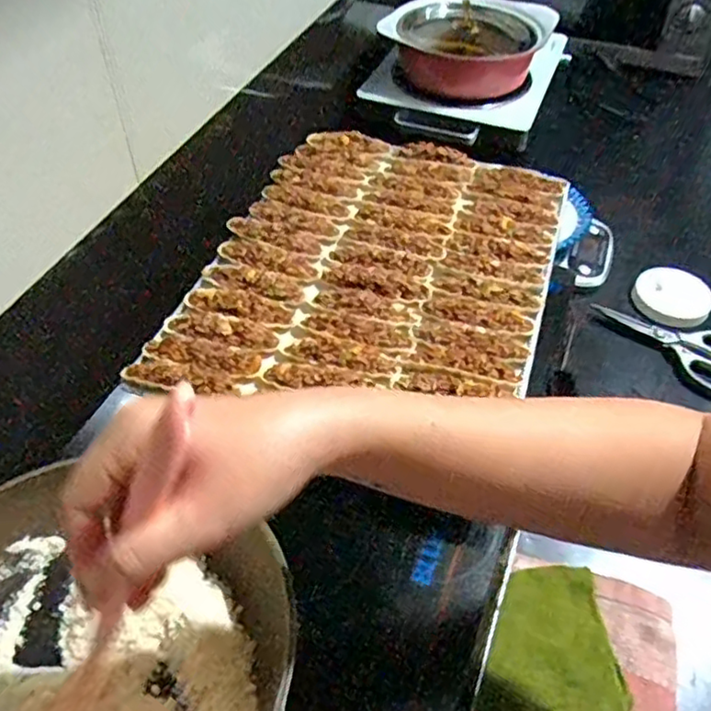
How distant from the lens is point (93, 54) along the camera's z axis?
0.54 meters

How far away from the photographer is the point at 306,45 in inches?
41.66

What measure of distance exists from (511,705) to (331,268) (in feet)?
1.33

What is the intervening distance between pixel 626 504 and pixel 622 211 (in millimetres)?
1389

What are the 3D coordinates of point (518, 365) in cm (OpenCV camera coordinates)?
(14.1, 0.8, 56.6)

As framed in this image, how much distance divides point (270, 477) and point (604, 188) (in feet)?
4.64

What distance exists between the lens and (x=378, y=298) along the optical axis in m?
0.61

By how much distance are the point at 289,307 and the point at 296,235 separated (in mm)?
99

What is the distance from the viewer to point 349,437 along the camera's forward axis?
28.6 centimetres

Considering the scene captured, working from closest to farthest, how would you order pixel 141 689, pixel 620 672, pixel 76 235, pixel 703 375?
pixel 141 689 < pixel 620 672 < pixel 76 235 < pixel 703 375

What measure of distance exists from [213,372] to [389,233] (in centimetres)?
24.9

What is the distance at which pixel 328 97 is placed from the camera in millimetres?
1072

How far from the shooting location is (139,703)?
1.270 ft

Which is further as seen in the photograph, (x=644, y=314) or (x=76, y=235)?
(x=644, y=314)

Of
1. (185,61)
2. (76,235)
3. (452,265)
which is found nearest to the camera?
(76,235)

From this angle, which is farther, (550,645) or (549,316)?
(549,316)

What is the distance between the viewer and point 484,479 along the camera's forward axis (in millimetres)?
313

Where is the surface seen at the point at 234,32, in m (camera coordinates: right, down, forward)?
(-0.227, -0.605, 1.225)

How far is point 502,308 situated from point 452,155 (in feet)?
0.86

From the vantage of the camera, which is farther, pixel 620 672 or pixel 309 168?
pixel 309 168

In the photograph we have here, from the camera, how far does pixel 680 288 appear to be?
808 millimetres

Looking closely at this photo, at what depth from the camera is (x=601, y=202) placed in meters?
1.51

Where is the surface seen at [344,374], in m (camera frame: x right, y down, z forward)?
(-0.010, 0.016, 0.546)
